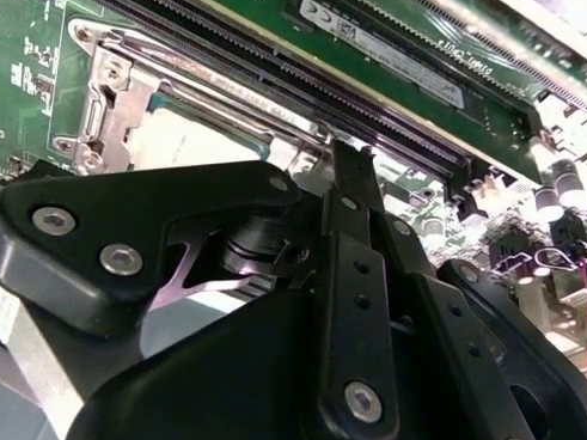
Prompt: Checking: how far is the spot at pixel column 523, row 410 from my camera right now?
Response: Around 9.5cm.

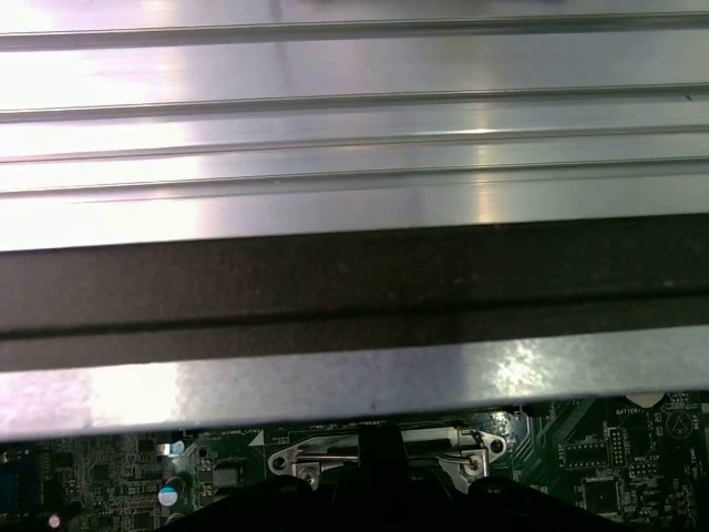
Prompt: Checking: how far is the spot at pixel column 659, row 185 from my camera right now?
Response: Around 22.0cm.

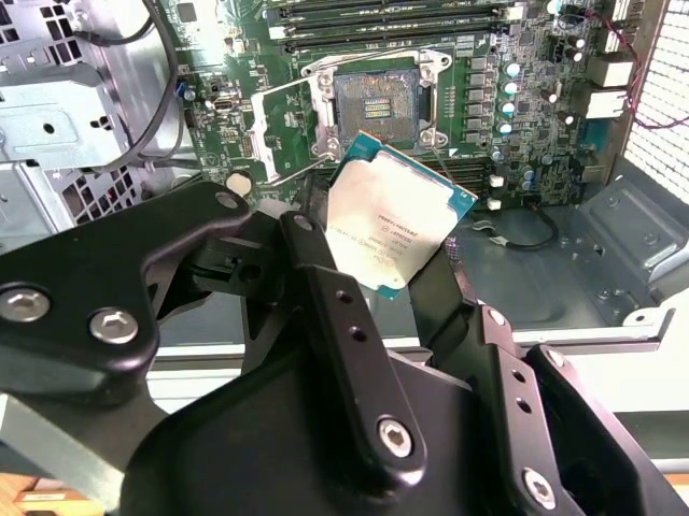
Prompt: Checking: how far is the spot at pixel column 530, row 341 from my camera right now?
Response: Around 23.0cm.

